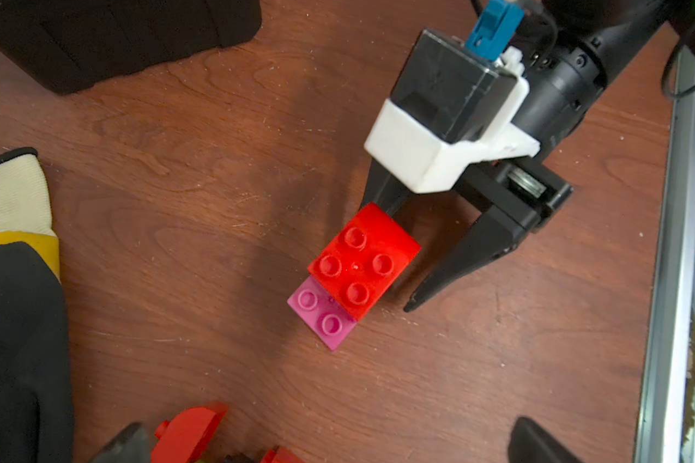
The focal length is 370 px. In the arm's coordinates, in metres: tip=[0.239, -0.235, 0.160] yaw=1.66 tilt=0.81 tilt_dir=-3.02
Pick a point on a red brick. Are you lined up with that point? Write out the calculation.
Red brick: pixel (363, 261)
Where the gripper would land if it went straight down: (340, 390)
Offset right in the image ~ 0.012 m
Offset up in the image ~ 0.057 m
Image right, in the arm's axes = (cos(yaw), sin(yaw)) = (cos(1.66), sin(1.66)) = (-0.089, 0.996)
Image up, in the arm's axes = (-sin(yaw), cos(yaw)) = (-0.996, -0.089)
Move = offset right * image right + offset up * image up = 0.012 * (-0.089, 0.996) + 0.057 * (-0.996, -0.089) = (-0.058, 0.007) m
New position = tip + move = (0.239, -0.235) + (-0.058, 0.007) = (0.181, -0.228) m
Length of the move = sqrt((-0.058)**2 + 0.007**2) = 0.058 m
Lined up (within 0.02 m)? 0.058 >= 0.02, so no
